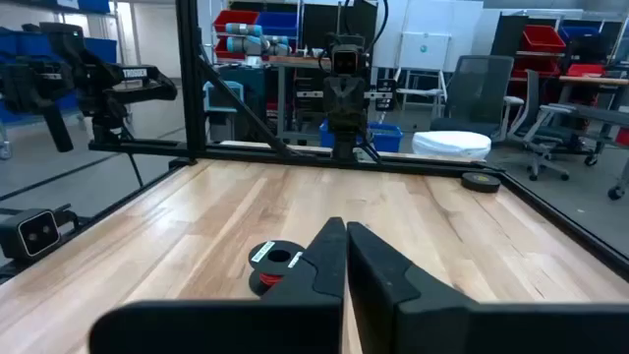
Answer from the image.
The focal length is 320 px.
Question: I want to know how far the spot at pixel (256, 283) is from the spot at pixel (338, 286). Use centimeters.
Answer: The distance is about 31.7 cm.

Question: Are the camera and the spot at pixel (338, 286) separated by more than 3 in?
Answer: No.

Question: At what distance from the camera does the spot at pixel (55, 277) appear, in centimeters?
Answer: 34.8 cm.

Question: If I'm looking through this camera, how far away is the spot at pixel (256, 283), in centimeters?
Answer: It's 35.6 cm away.

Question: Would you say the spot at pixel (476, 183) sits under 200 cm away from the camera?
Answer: Yes.

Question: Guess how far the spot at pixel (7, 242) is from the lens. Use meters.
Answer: It's 0.349 m away.

